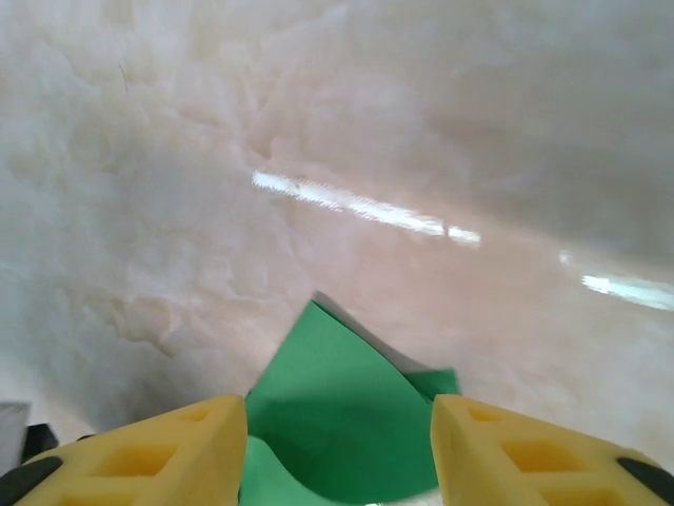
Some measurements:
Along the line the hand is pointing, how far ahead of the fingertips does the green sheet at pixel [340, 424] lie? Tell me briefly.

2.2 in in the pointing direction.

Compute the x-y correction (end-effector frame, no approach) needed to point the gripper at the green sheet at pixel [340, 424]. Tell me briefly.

About 0.0 in right and 2.6 in down.

